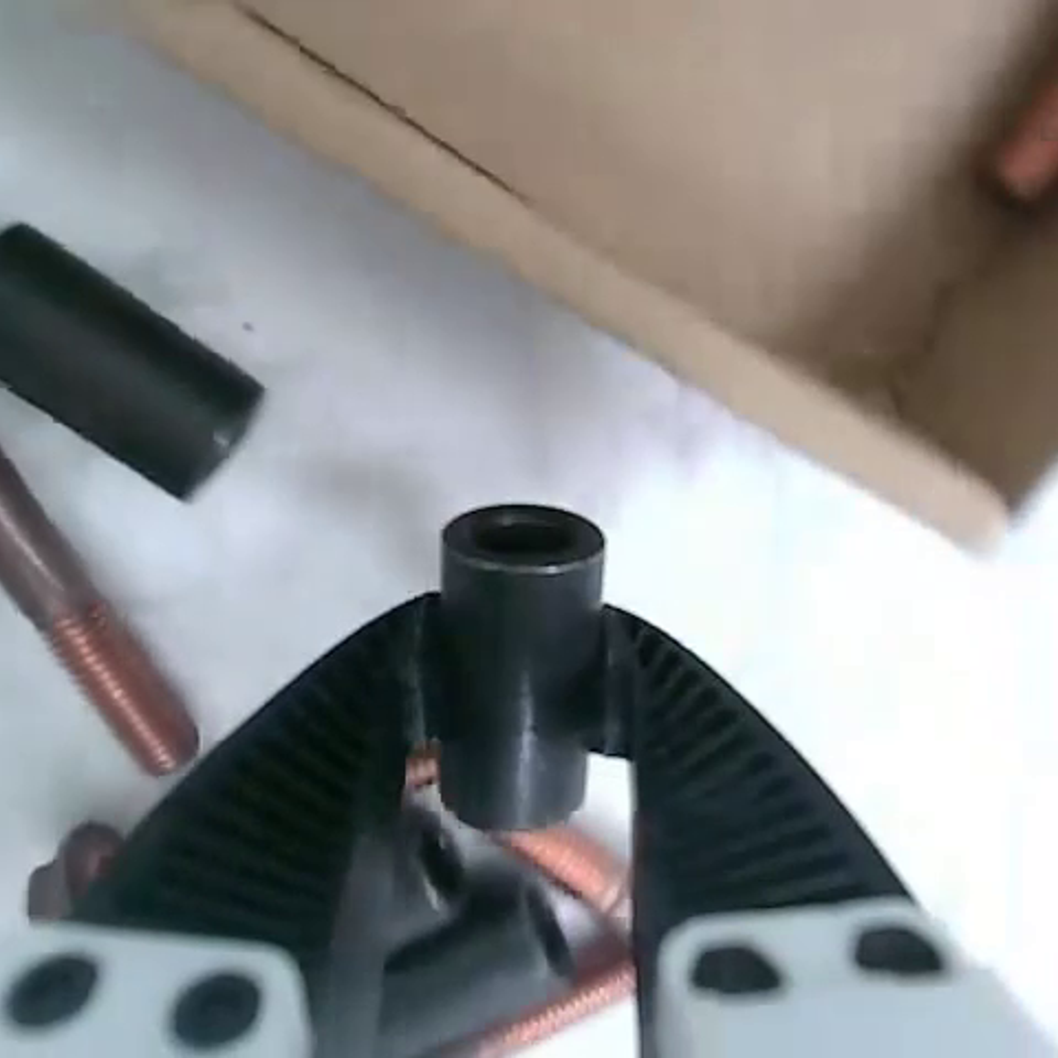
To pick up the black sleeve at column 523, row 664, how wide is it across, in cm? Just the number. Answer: 2.1
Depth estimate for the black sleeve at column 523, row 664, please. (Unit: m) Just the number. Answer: 0.114
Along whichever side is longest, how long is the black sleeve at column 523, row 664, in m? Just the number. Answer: 0.040
